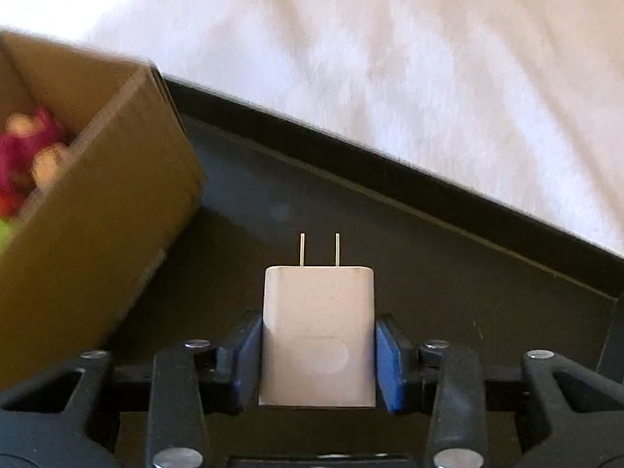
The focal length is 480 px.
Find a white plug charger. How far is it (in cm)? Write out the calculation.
Pixel: (319, 337)
Edge pixels: (263, 319), (375, 322)
Span in pixels = √((375 - 263)² + (322 - 319)²) = 112 px
Real span ≈ 3.1 cm
Depth = focal length × real span / span in pixels = 480 × 3.1 / 112 = 13.3 cm
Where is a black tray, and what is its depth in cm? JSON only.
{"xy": [498, 260], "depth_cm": 24.8}
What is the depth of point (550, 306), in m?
0.23
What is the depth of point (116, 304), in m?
0.22
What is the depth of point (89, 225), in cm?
19.4
